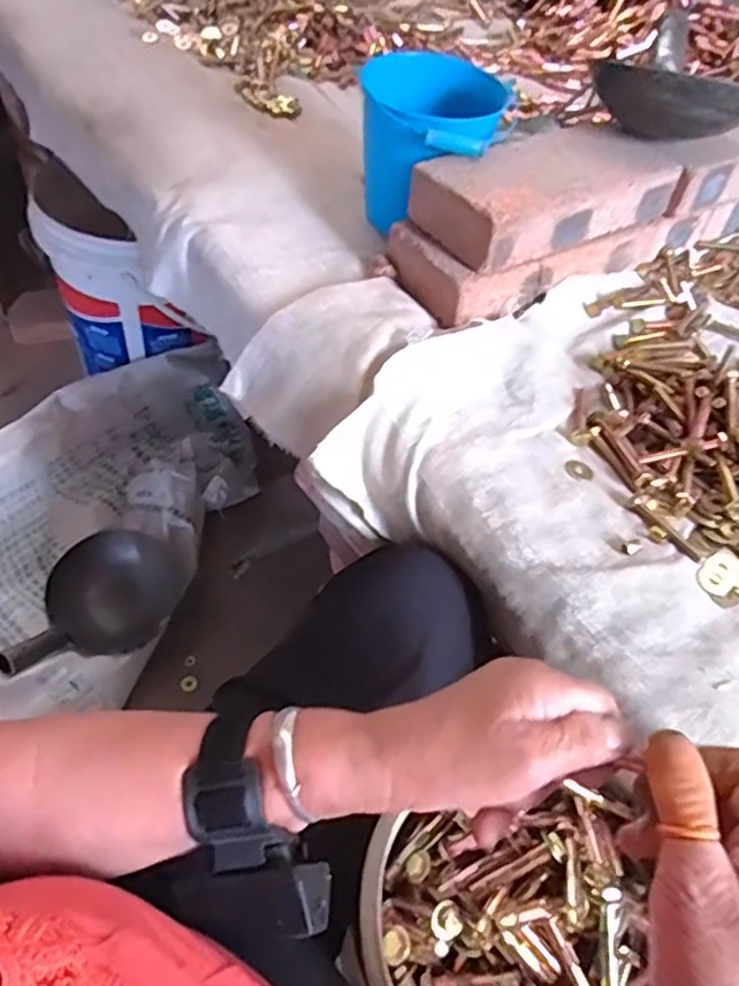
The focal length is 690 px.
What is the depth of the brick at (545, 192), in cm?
61.7
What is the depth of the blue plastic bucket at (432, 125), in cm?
66.7
